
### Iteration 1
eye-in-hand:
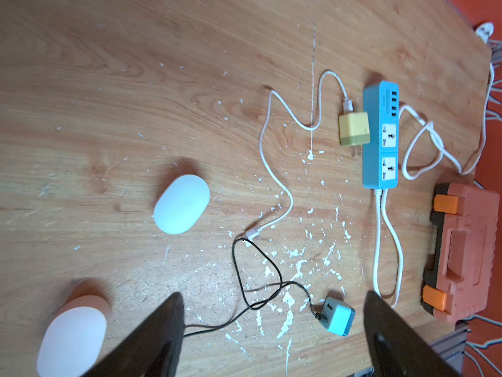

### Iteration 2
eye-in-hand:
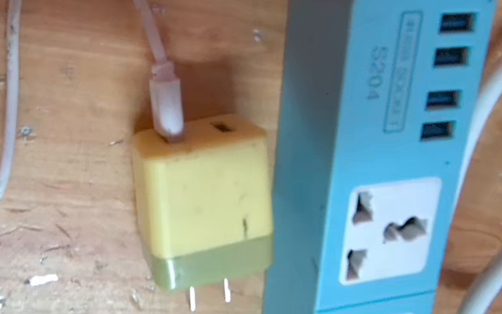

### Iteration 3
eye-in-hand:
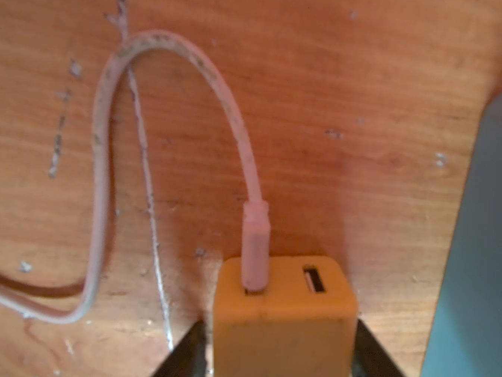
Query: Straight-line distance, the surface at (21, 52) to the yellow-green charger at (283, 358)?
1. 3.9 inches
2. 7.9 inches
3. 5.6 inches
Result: 1.
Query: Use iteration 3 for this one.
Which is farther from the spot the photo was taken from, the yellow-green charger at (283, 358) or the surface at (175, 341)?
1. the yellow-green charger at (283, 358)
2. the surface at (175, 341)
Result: 2.
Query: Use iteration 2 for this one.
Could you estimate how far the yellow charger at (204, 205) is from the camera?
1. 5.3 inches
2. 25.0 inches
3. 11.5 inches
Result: 1.
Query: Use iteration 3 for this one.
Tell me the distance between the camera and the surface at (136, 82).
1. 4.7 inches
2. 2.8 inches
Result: 2.
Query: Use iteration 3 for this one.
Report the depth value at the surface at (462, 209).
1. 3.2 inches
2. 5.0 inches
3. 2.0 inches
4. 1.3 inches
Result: 1.
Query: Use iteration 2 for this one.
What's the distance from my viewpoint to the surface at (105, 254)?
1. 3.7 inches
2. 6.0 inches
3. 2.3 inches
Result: 2.
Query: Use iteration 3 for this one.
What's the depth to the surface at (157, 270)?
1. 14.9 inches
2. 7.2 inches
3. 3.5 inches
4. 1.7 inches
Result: 3.
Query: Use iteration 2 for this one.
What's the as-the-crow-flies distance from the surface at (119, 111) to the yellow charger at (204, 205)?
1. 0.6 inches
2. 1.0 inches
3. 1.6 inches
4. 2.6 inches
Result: 3.
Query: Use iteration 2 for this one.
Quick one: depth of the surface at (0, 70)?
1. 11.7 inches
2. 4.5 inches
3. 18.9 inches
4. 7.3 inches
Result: 2.
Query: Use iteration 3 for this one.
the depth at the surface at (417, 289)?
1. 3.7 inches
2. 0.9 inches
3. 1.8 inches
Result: 1.
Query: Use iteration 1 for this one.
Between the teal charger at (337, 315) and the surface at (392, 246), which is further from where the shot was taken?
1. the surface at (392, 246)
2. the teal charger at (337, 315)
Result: 1.
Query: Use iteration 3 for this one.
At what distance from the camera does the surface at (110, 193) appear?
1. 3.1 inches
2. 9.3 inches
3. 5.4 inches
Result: 1.
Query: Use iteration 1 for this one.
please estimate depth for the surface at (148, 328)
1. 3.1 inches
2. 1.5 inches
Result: 1.
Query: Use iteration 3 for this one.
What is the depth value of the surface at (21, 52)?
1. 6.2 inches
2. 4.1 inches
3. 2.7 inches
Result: 3.
